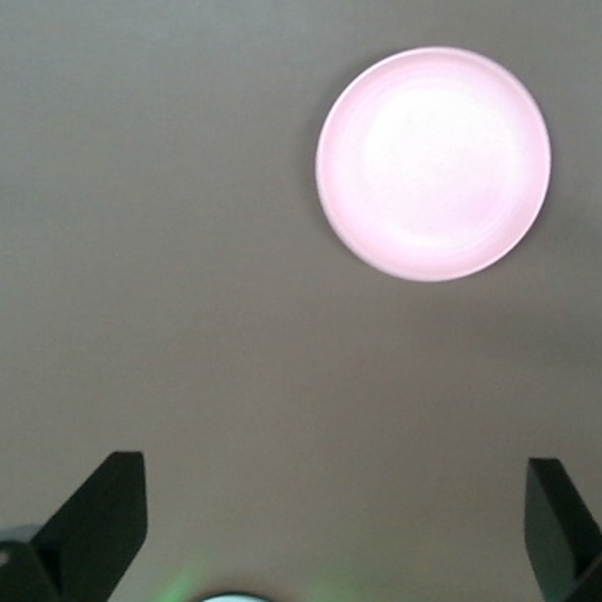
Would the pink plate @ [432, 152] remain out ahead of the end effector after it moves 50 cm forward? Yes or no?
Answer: No
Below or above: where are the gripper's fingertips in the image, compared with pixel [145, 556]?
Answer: In the image, the gripper's fingertips are above pixel [145, 556].
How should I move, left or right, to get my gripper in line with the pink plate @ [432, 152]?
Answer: Looks like right.
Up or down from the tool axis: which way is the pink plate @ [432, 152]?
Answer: The gripper should go up.
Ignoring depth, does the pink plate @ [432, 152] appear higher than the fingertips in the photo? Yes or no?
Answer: Yes.
